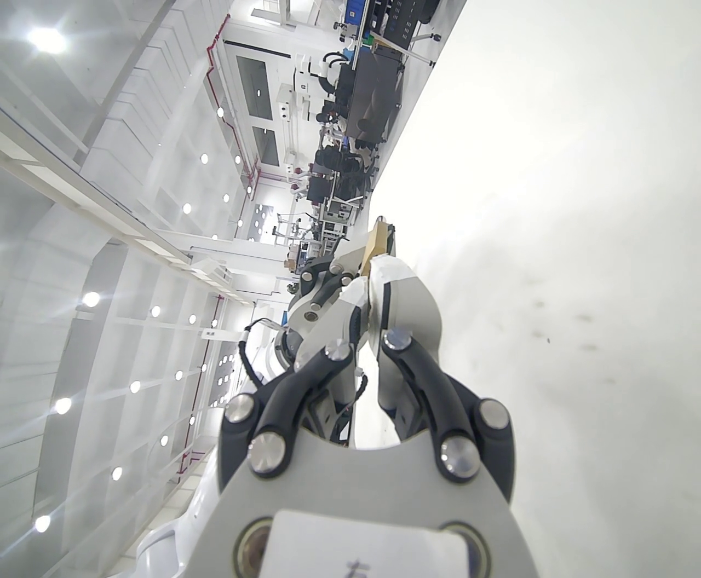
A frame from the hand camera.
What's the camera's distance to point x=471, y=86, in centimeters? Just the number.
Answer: 25.7
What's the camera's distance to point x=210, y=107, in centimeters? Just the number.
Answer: 472.9
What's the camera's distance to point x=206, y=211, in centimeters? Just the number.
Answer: 545.4
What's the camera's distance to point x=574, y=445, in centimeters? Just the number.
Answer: 11.5
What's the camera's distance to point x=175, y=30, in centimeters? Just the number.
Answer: 330.6
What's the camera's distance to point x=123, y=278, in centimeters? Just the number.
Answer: 351.3
